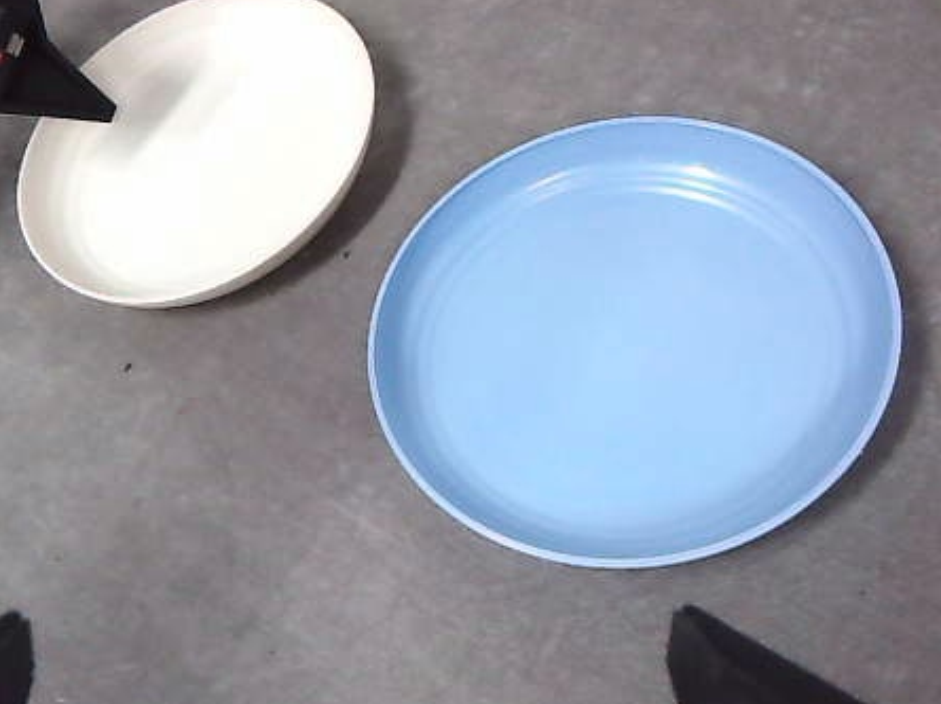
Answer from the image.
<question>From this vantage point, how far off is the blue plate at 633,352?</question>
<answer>About 38.9 cm.</answer>
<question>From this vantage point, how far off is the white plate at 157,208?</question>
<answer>About 50.7 cm.</answer>
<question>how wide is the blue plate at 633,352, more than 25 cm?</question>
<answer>no</answer>
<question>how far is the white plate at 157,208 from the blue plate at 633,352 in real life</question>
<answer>Somewhere around 26.2 cm.</answer>
